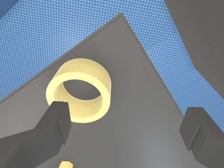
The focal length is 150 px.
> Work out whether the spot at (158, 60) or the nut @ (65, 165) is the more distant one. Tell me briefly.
The spot at (158, 60).
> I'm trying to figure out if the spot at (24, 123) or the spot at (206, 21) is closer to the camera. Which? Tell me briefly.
The spot at (24, 123), by the look of it.
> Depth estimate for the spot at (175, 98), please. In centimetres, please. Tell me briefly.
117.8 centimetres.
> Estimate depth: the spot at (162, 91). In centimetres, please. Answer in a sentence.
It's roughly 28.3 centimetres from the lens.
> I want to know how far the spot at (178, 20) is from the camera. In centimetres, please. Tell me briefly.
Maybe 76.5 centimetres.
